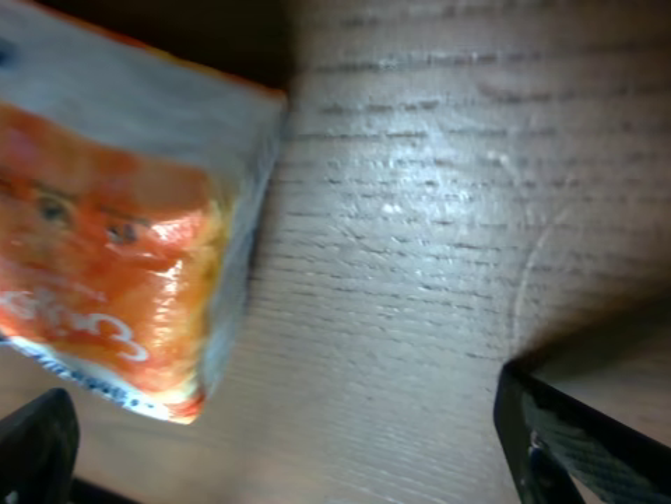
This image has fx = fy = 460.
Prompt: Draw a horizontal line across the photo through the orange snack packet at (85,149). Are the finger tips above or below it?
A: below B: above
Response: A

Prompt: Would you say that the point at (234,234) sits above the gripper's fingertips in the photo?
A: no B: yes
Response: B

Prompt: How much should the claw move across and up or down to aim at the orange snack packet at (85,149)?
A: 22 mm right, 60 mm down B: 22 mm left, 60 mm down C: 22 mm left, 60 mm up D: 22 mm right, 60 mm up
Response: C

